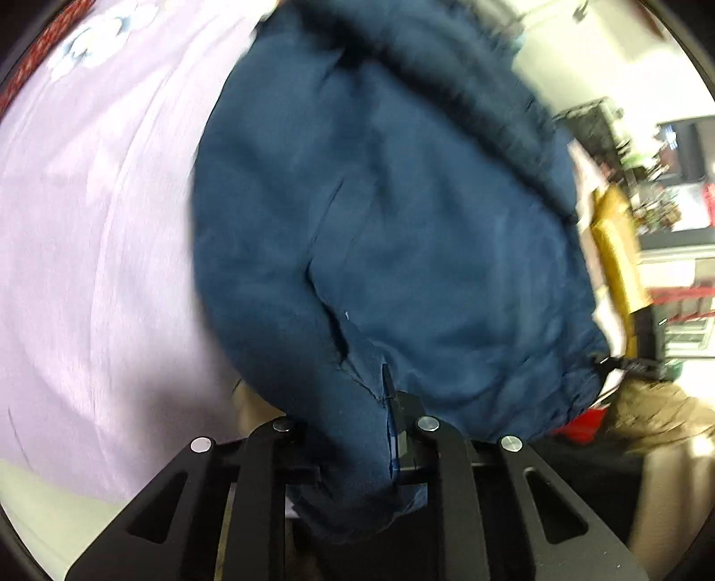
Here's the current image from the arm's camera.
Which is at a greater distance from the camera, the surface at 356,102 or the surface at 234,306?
surface at 356,102
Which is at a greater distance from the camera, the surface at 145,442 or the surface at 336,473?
surface at 145,442
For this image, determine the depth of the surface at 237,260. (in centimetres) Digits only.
12.5
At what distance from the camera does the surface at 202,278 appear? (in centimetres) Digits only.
12.3
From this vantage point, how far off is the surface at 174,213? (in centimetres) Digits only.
13.4
